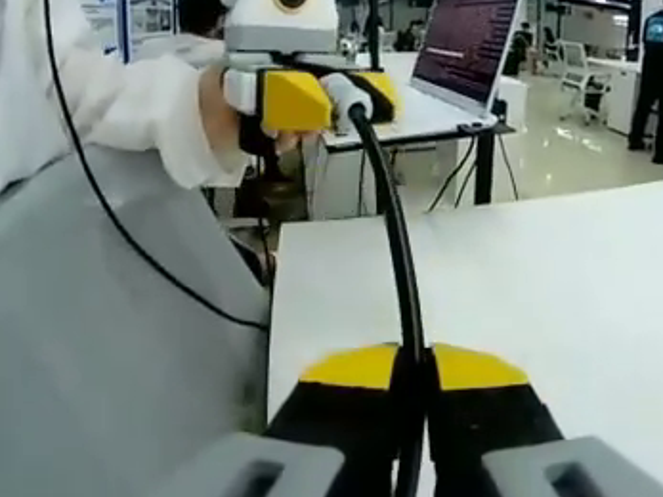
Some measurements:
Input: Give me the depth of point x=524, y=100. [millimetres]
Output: About 1823 millimetres
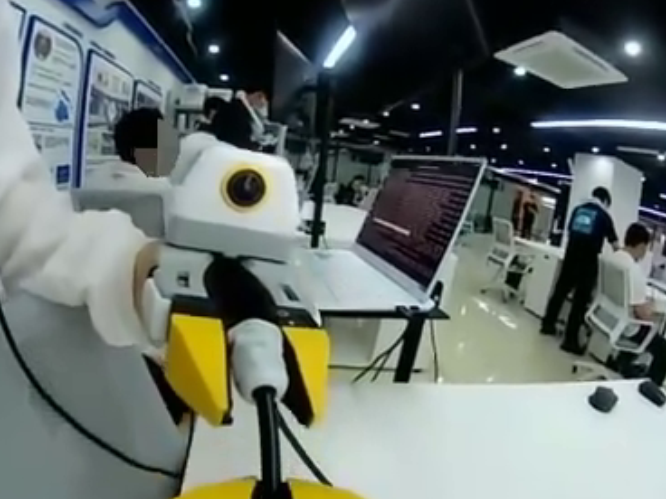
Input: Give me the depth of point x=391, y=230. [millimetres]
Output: About 743 millimetres
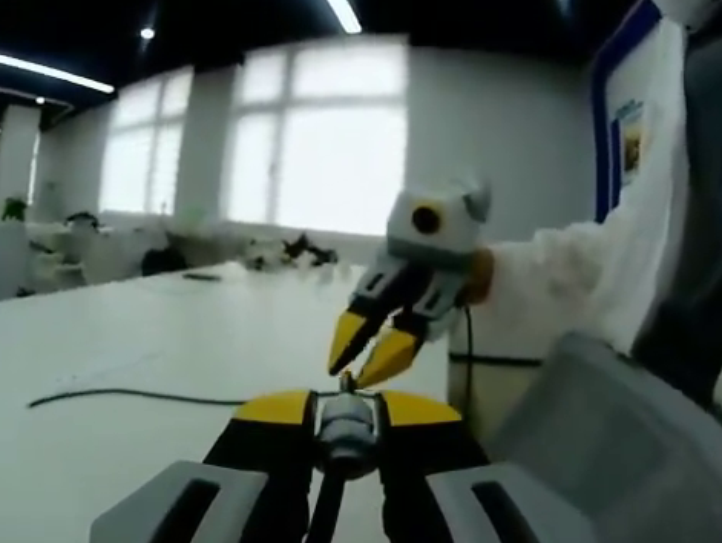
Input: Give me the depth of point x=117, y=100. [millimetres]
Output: About 2860 millimetres
